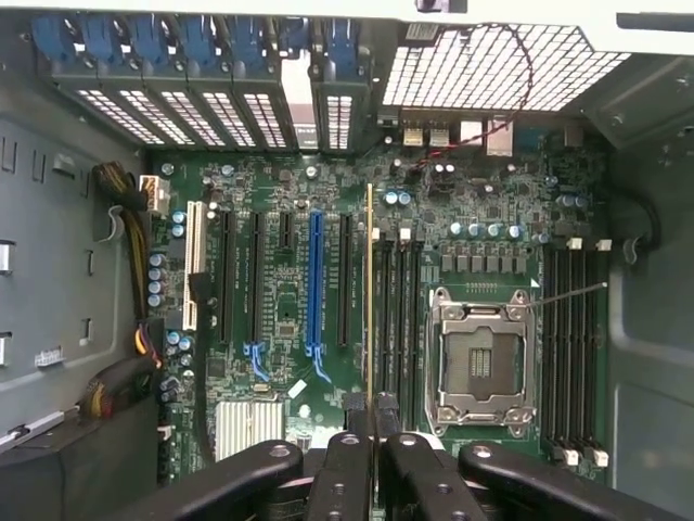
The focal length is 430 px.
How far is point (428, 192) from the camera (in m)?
0.300
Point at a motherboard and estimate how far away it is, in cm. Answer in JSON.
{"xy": [282, 327], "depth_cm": 29.4}
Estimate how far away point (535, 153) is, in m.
0.304
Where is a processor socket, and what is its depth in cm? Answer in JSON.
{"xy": [482, 364], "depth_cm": 29.5}
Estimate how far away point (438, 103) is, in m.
0.260
